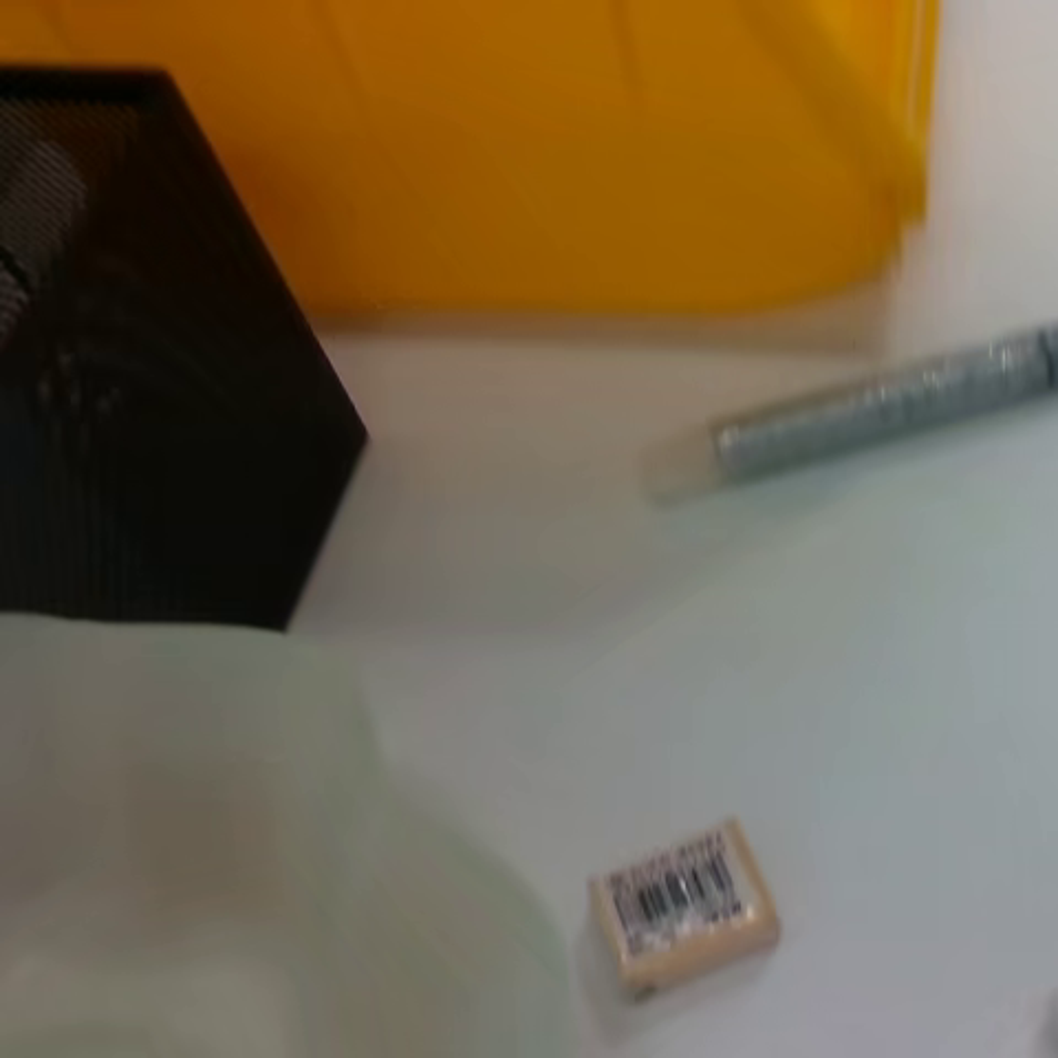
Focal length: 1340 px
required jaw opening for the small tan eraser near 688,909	31 mm
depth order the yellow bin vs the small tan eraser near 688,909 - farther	The yellow bin
